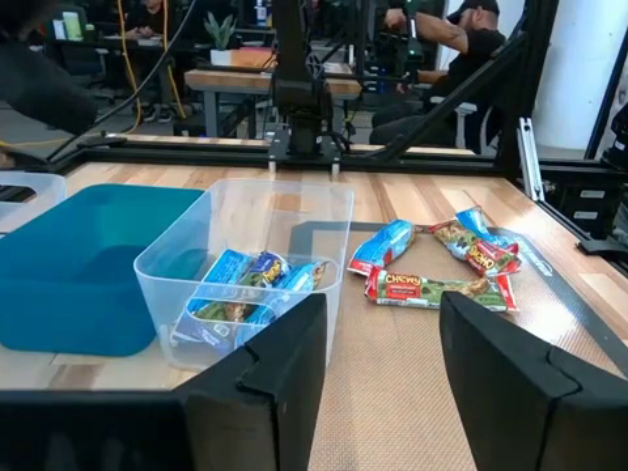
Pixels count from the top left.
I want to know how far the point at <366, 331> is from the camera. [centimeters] Depth: 35.6 centimeters.
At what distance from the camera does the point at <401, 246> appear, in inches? I'd estimate 18.5 inches.
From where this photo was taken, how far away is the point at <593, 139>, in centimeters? Around 325.7 centimeters.
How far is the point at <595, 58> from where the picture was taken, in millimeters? About 3106 millimeters.
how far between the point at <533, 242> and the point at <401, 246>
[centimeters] Approximately 18.6 centimeters.
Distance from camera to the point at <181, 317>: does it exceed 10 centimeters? yes
